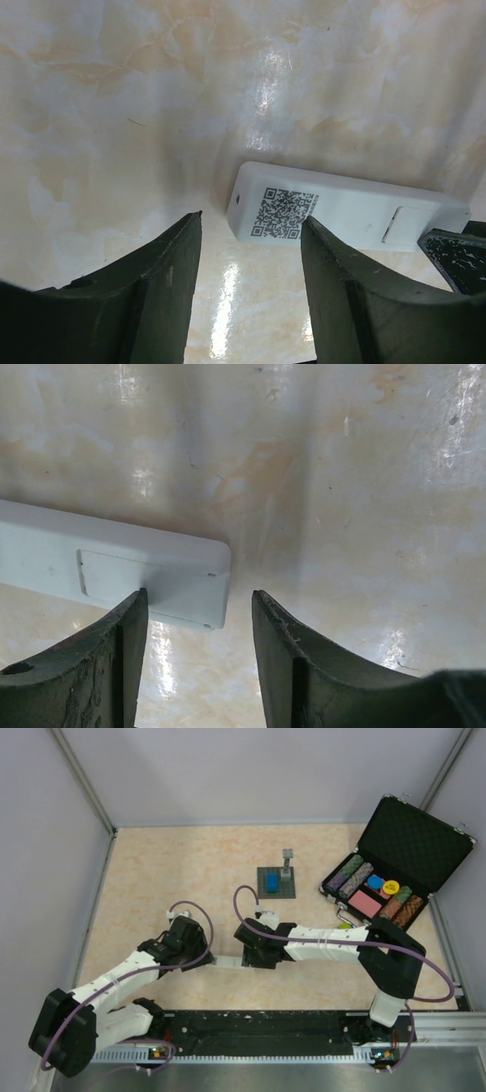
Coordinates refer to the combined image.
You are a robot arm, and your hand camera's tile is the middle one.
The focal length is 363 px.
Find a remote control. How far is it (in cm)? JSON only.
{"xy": [72, 563], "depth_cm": 15.2}
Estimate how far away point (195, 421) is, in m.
0.132
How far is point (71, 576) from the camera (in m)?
0.156
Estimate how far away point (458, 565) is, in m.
0.131
